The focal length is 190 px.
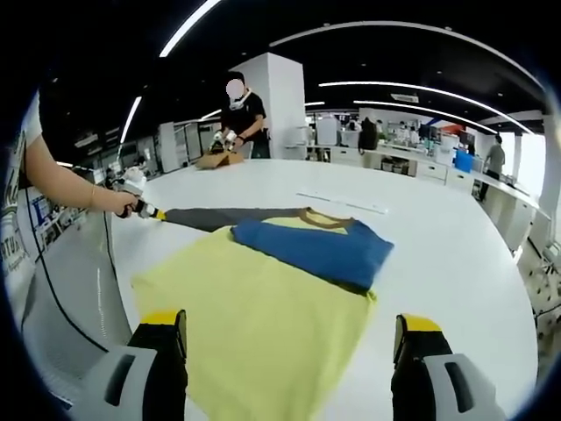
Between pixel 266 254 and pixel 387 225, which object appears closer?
pixel 266 254

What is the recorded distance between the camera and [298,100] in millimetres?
2936

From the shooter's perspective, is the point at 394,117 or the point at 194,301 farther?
the point at 394,117

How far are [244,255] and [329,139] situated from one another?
244.7cm

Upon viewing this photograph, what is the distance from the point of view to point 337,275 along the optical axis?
25.8 cm

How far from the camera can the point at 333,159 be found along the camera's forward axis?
2338 mm

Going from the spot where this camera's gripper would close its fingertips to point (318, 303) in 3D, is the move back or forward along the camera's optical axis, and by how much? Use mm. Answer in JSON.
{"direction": "forward", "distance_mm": 94}

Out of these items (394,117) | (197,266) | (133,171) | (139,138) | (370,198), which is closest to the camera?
(197,266)

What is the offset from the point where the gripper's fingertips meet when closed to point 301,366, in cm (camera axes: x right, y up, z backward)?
(0.3, -8.6, -2.2)

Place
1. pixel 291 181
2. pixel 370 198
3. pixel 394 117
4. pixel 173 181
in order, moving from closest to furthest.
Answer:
1. pixel 370 198
2. pixel 291 181
3. pixel 173 181
4. pixel 394 117

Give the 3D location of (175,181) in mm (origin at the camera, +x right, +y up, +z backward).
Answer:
(-726, 288, -1020)

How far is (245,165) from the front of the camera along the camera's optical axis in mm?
1173

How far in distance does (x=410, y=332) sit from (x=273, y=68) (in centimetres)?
356.1

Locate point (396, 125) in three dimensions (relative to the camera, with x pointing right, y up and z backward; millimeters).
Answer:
(3402, 3159, -4474)

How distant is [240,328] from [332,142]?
100.74 inches

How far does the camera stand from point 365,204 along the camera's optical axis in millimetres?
501

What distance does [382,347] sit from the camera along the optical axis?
5.97 inches

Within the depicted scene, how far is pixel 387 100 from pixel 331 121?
407.3 cm

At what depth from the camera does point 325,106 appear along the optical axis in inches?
201.19

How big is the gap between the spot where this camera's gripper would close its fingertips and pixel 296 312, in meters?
0.10

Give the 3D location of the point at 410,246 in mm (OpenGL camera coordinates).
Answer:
(241, -40, -307)

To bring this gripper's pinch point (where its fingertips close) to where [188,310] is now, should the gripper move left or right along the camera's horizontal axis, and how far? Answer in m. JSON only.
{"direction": "left", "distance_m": 0.152}

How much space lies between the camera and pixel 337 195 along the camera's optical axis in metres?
0.58

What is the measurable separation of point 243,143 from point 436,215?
1.50 metres

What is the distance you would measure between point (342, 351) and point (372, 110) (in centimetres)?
652.8

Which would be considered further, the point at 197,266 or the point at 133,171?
the point at 133,171

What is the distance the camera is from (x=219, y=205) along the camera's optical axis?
1.839ft
